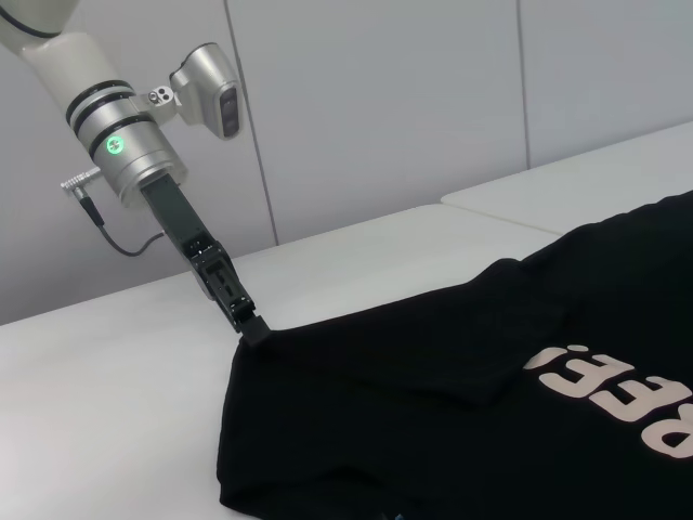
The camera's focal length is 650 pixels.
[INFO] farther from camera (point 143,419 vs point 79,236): point 79,236
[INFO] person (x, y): can't see any person
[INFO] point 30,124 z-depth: 73.9 cm
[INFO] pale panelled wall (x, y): 379,98
